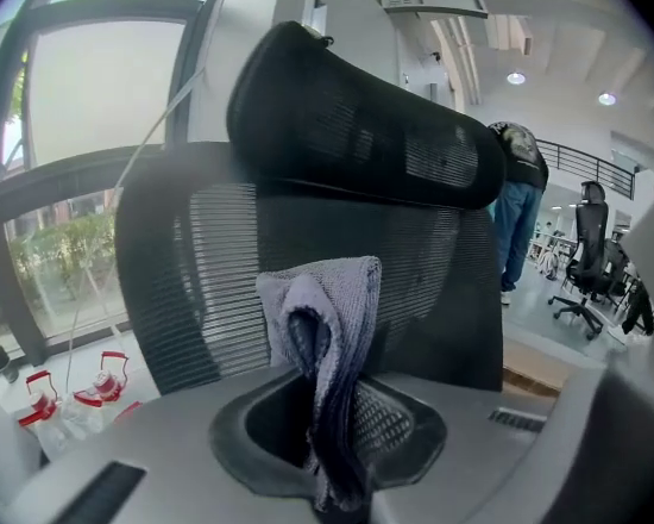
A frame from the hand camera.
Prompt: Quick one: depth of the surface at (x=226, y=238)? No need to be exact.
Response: It's roughly 5 in from the lens.

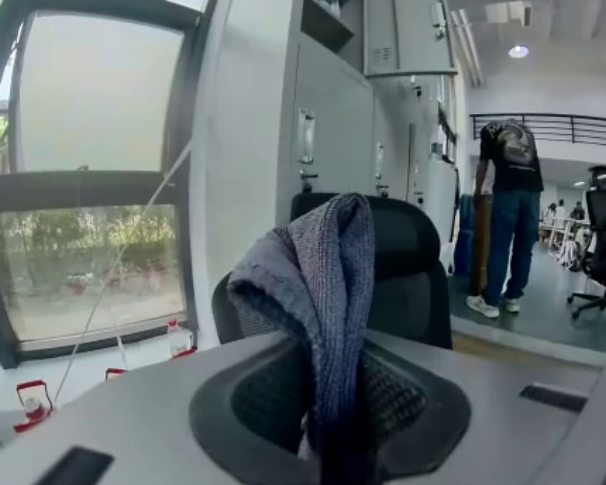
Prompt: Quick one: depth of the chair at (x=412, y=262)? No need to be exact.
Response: It's roughly 17 in from the lens.

